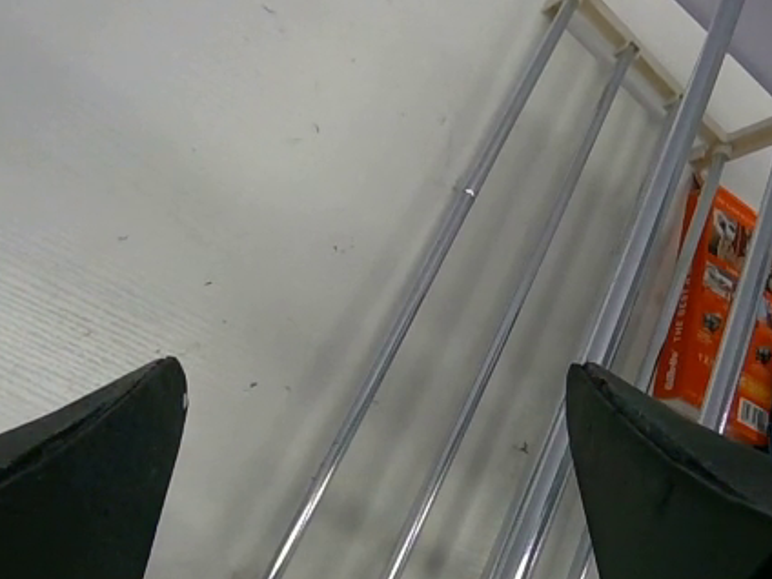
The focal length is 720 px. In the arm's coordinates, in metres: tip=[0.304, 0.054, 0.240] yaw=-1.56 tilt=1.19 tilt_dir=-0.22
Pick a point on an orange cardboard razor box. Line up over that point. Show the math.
Orange cardboard razor box: pixel (687, 357)
Where the gripper would land: (158, 425)
Gap right in the image ≈ 0.351 m
Gap up in the image ≈ 0.060 m
Image right, in the arm's axes = (cos(yaw), sin(yaw)) = (cos(-1.56), sin(-1.56)) = (0.011, -1.000)
Image up, in the arm's axes = (-sin(yaw), cos(yaw)) = (1.000, 0.011)
Move = gap right · image right + gap up · image up = 0.351 · (0.011, -1.000) + 0.060 · (1.000, 0.011) = (0.064, -0.350) m
Goal = tip + move = (0.304, 0.054) + (0.064, -0.350) = (0.368, -0.296) m
Distance to move = √(0.064² + (-0.350)²) = 0.356 m
Already lined up (within 0.02 m)? 0.356 ≥ 0.02, so no
